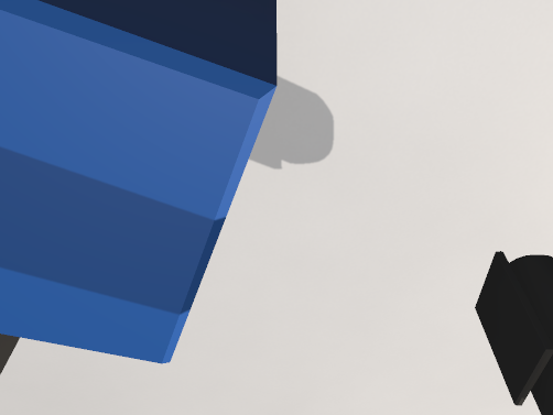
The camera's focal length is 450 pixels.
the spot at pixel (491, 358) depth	159 millimeters
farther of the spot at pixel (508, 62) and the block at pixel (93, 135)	the spot at pixel (508, 62)
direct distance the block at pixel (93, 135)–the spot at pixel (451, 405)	182 millimeters
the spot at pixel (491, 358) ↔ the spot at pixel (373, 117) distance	109 millimeters
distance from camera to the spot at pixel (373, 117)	101 millimeters
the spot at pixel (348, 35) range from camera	90 millimeters
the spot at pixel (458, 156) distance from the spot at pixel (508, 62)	23 millimeters
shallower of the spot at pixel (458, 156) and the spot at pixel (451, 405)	the spot at pixel (458, 156)
